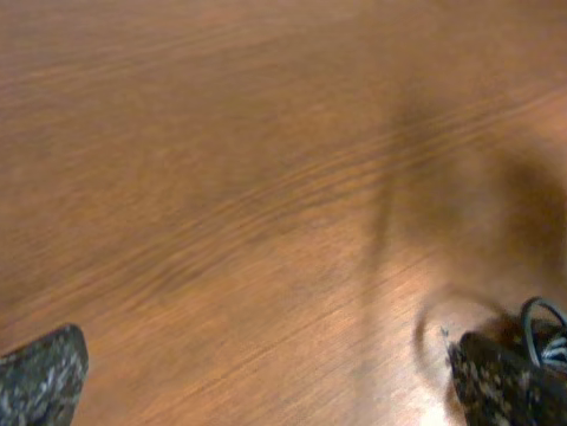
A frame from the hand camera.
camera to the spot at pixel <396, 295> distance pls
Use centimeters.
I'd say 27.7 centimeters.

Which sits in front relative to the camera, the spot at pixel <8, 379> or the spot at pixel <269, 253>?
Closer: the spot at pixel <8, 379>

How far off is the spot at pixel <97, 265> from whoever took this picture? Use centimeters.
Somewhere near 23.7 centimeters.

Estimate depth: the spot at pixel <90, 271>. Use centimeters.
That's 23.5 centimeters.

